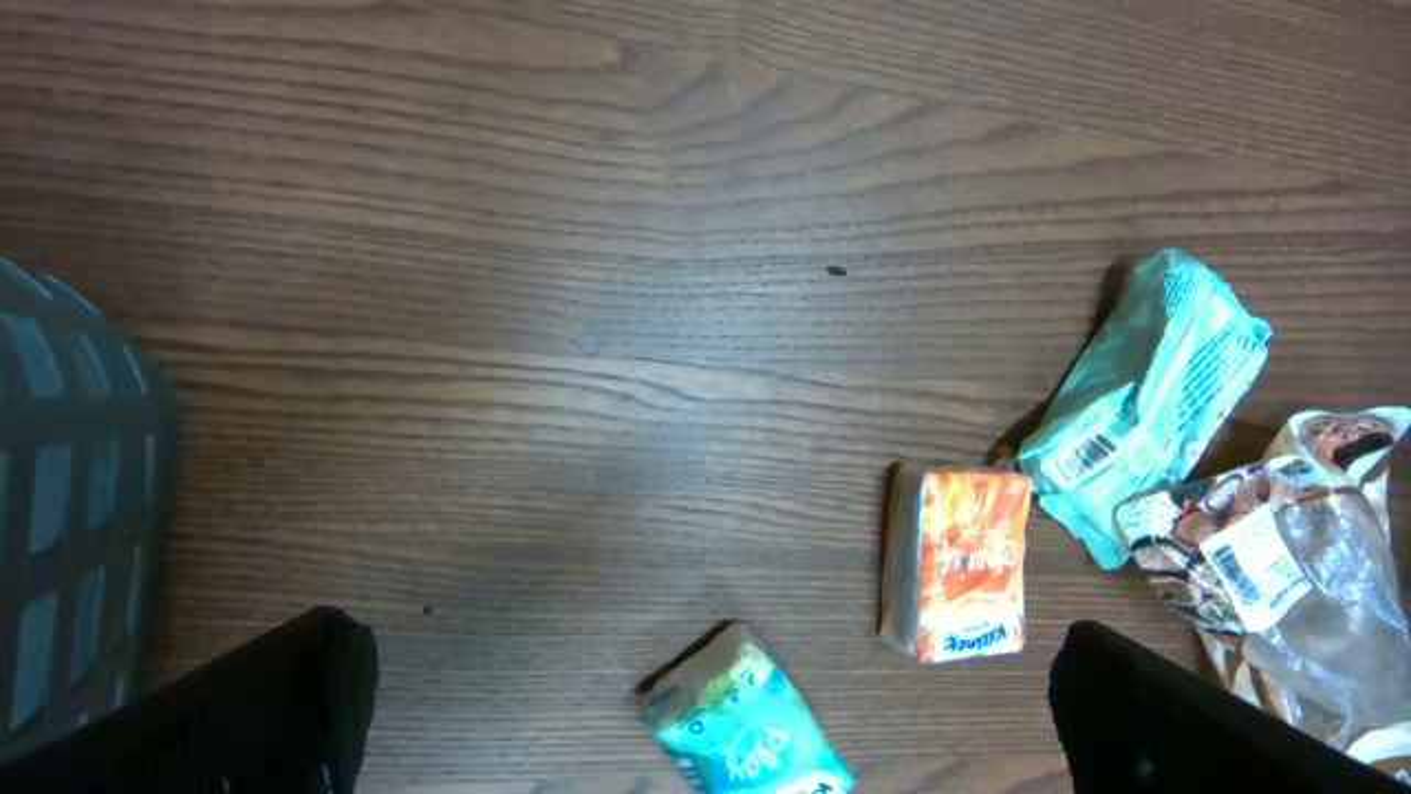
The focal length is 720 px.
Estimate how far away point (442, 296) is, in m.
0.258
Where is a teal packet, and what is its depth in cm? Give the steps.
Pixel: (1169, 365)
Opposite edges: (1058, 521), (1225, 282)
Apparent size = √((1225 − 1058)² + (521 − 282)²) = 292 px
Real size ≈ 12.2 cm
Depth = focal length × real size ÷ apparent size = 720 × 12.2 ÷ 292 = 30.1 cm
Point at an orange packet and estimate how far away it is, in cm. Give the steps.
Pixel: (953, 563)
Opposite edges: (950, 657), (959, 470)
Apparent size = √((959 − 950)² + (657 − 470)²) = 187 px
Real size ≈ 7.3 cm
Depth = focal length × real size ÷ apparent size = 720 × 7.3 ÷ 187 = 28.1 cm
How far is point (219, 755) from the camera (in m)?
0.070
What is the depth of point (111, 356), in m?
0.181
